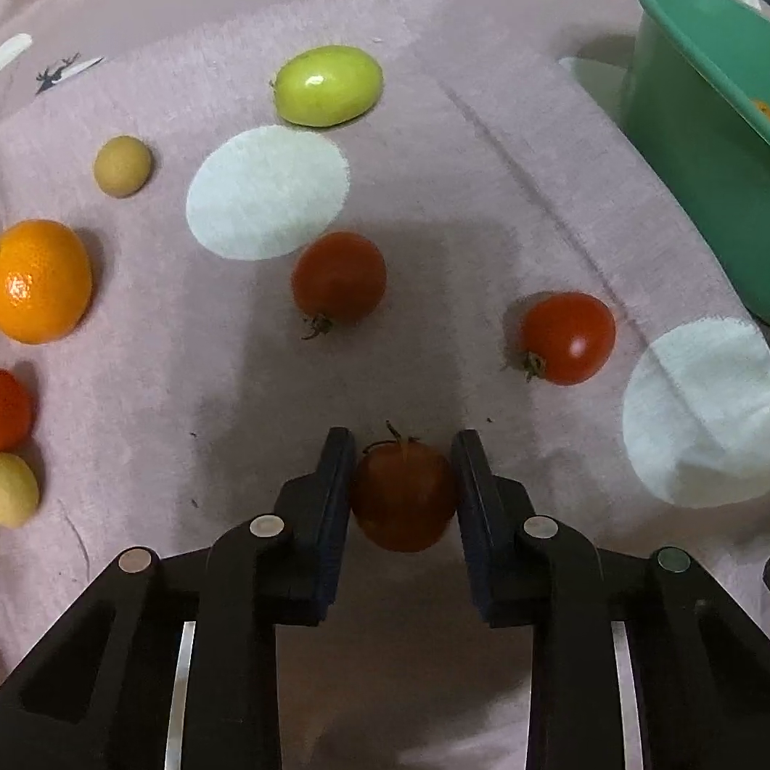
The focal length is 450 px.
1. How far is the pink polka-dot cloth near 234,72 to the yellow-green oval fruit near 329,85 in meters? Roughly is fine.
Roughly 0.06 m.
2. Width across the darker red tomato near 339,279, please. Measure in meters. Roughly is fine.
About 0.03 m.
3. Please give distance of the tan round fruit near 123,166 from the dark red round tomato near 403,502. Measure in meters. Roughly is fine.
It's about 0.17 m.
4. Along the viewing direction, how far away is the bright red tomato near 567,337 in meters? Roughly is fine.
Close to 0.12 m.
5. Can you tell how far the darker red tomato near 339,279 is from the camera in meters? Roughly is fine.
About 0.13 m.
